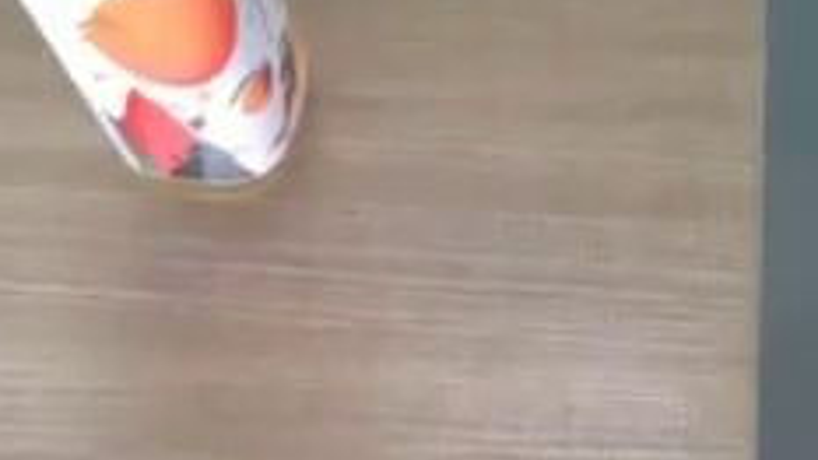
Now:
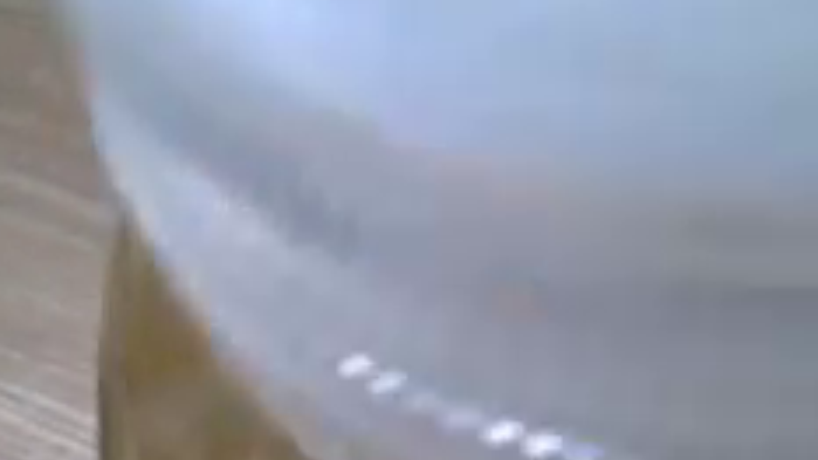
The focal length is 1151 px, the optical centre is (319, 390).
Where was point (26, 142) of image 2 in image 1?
out of view
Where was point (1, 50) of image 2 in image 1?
out of view
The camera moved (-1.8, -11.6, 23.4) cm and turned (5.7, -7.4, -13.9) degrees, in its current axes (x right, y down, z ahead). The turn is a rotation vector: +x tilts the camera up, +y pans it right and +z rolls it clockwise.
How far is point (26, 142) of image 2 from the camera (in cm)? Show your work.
Same point in image 1: out of view, so can't triangulate
Estimated depth ≈ 27.4 cm
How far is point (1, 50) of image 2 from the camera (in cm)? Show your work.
Same point in image 1: out of view, so can't triangulate
Estimated depth ≈ 29.3 cm
